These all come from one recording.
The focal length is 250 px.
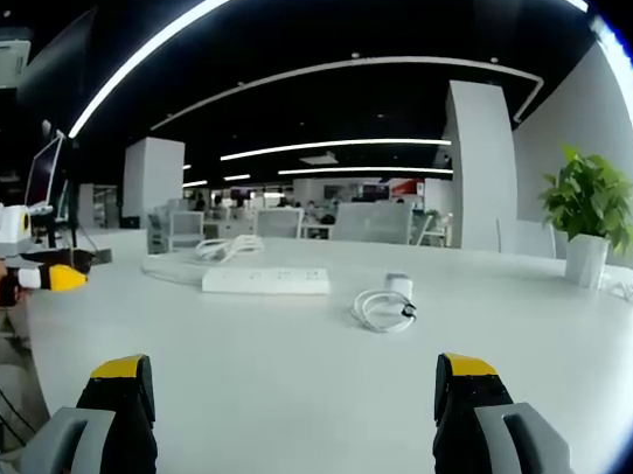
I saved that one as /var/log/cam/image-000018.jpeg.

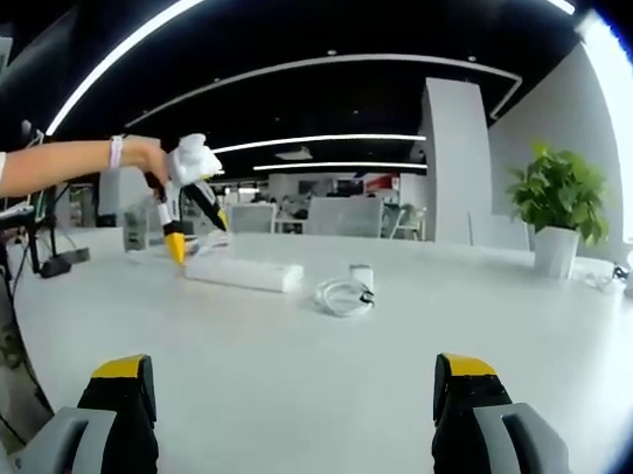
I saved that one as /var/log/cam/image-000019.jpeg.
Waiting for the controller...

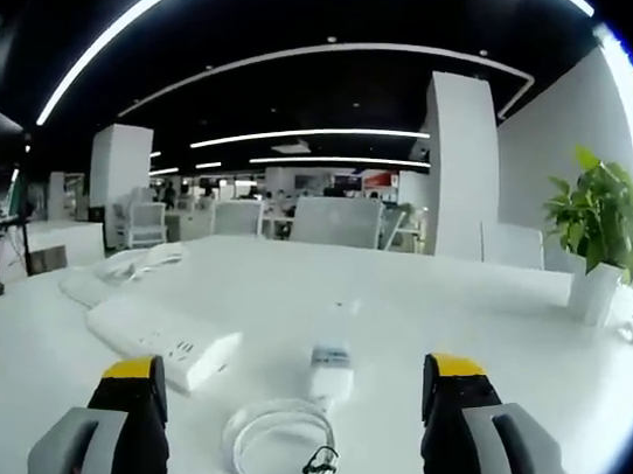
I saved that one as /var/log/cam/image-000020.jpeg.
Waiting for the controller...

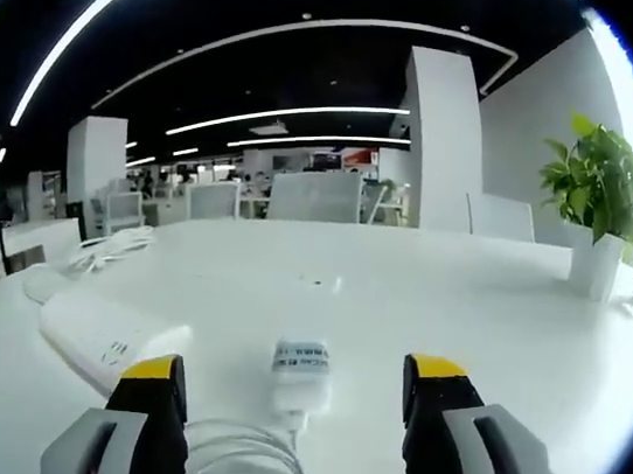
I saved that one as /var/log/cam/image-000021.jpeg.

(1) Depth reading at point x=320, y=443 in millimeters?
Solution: 105 mm
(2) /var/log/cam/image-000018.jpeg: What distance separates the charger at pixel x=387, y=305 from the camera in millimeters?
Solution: 325 mm
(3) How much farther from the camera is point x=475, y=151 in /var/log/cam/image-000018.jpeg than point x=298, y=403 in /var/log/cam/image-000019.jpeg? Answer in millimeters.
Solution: 2247 mm
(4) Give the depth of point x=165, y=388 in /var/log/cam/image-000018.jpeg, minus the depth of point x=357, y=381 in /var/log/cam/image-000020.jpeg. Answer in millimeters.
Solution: -73 mm
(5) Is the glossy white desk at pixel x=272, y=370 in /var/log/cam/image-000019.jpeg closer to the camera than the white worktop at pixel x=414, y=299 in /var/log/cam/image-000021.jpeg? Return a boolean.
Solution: true
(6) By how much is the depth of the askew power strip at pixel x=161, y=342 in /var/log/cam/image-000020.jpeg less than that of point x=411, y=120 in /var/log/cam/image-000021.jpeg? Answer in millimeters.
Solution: 2554 mm
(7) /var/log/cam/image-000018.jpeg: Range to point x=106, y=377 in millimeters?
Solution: 56 mm
